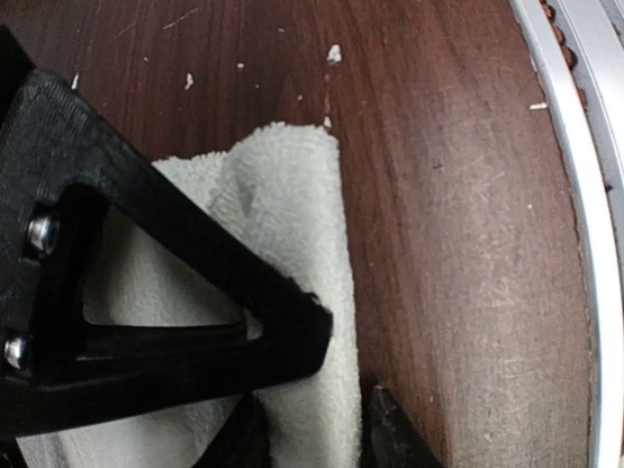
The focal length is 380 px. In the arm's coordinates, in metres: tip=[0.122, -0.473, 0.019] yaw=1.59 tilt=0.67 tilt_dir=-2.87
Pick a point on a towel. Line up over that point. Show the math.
Towel: at (273, 191)
Spot straight below the gripper: (318, 405)
Gap right in the picture ≈ -0.007 m
Gap up in the picture ≈ 0.054 m
Picture right, in the arm's axes = (cos(yaw), sin(yaw)) = (cos(1.59), sin(1.59)) = (-0.019, 1.000)
Picture up, in the arm's axes = (-sin(yaw), cos(yaw)) = (-1.000, -0.019)
Move = gap right × picture right + gap up × picture up = -0.007 × (-0.019, 1.000) + 0.054 × (-1.000, -0.019) = (-0.054, -0.008) m
Target = tip + move = (0.122, -0.473) + (-0.054, -0.008) = (0.068, -0.481) m
Distance to move = √((-0.054)² + (-0.008)²) = 0.055 m
Lined up before moving (within 0.02 m)? 0.055 ≥ 0.02, so no
